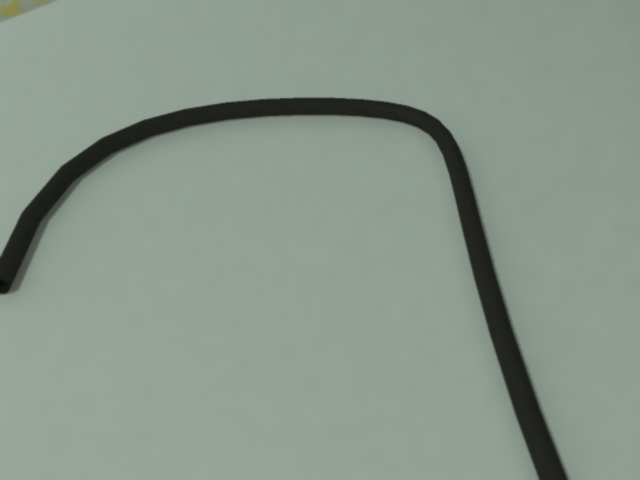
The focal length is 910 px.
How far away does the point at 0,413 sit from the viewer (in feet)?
0.761

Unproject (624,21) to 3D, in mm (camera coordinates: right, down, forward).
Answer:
(134, -96, 402)

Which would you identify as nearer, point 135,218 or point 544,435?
point 544,435

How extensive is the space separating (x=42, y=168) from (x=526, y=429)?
0.182 metres

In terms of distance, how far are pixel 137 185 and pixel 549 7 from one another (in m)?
0.214

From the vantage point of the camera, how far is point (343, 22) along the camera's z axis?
39.4cm

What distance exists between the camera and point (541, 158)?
0.322m

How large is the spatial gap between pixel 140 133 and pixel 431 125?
10.3cm

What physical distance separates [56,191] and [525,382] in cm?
15.8

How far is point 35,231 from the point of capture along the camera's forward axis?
281mm

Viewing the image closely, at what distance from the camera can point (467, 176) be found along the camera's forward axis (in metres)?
0.303

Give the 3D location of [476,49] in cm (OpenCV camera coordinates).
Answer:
(6.5, -7.9, 37.9)

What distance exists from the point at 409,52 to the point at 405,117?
0.180 feet

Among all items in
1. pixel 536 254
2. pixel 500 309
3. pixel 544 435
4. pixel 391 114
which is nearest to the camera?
pixel 544 435

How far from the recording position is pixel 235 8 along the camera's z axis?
40.1cm

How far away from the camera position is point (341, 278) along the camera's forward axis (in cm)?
27.3

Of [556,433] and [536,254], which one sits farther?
[536,254]

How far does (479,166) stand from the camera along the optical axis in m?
0.317

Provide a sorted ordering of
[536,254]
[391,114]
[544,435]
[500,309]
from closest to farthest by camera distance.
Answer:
1. [544,435]
2. [500,309]
3. [536,254]
4. [391,114]

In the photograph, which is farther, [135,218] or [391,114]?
[391,114]

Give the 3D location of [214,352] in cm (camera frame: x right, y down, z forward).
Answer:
(-2.9, 3.1, 24.9)

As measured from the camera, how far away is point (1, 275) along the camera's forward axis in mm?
261

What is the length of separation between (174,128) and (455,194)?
0.103m
